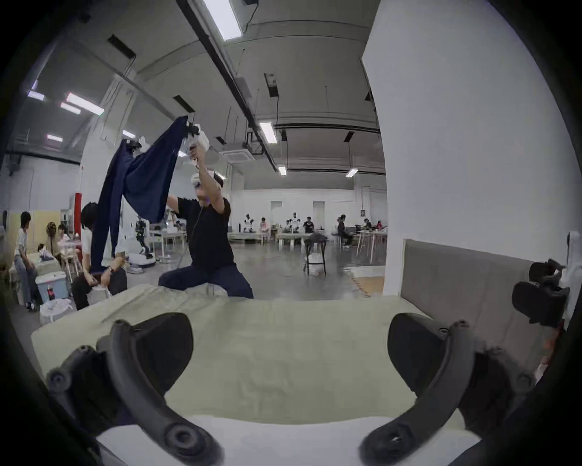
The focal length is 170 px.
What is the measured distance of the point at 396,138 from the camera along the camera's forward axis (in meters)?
1.11

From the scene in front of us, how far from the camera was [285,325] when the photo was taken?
2.395ft

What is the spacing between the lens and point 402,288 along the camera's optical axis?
0.94 metres

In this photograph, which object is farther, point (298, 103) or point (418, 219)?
point (298, 103)

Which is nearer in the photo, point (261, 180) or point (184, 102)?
point (184, 102)

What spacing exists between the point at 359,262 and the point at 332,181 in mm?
6045

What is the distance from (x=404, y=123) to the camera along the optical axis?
37.17 inches

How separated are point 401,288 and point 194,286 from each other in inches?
60.58

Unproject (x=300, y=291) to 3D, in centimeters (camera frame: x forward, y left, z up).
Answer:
(237.2, -13.6, -82.9)

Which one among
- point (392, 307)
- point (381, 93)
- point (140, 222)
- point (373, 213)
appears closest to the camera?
point (392, 307)

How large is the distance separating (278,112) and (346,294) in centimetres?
663.8

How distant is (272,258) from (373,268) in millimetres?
2681

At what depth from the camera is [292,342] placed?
1.950 feet

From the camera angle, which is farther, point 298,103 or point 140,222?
point 298,103

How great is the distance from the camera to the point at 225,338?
592mm

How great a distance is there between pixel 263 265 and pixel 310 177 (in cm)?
656.5

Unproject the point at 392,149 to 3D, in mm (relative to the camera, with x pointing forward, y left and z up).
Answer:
(1215, -876, 733)

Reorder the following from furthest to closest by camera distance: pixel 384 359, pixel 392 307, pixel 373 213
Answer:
pixel 373 213, pixel 392 307, pixel 384 359

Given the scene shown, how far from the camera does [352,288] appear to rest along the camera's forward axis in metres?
2.40

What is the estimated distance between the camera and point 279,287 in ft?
8.42

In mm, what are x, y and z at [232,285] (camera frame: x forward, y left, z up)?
(1104, 401, -356)

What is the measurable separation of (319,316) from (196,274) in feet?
3.27

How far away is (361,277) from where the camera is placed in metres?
2.83
